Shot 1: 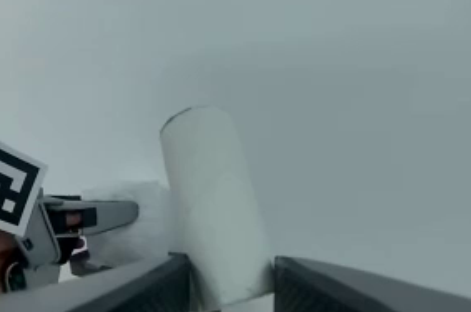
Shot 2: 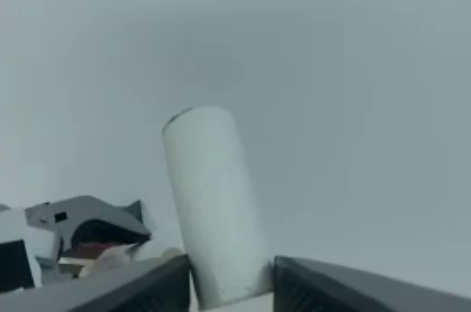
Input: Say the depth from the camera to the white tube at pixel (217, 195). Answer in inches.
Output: 4.4
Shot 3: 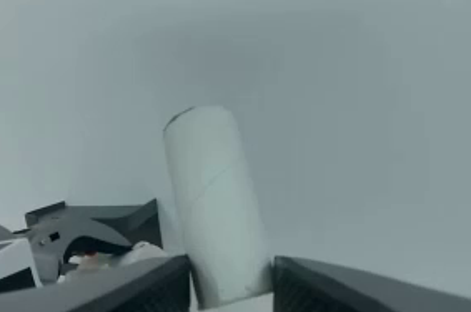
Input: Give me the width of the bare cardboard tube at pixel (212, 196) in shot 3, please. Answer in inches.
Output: 1.5
